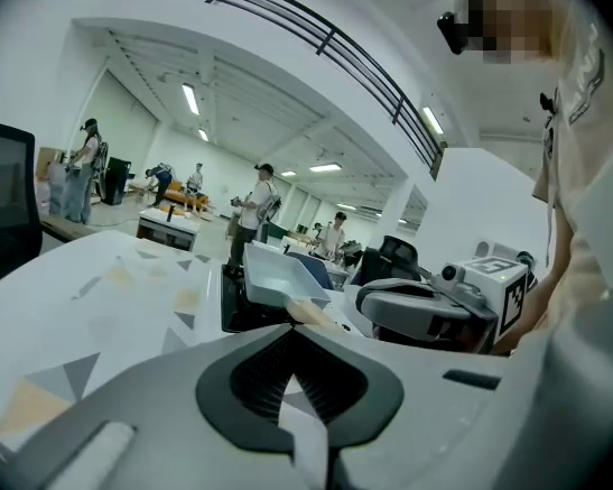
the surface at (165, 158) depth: 3.80 m
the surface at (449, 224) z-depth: 2.41 m
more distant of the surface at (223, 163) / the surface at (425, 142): The surface at (223, 163)
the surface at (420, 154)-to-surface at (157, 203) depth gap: 0.97 m
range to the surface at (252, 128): 3.34 m
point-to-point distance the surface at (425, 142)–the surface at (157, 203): 6.69 m
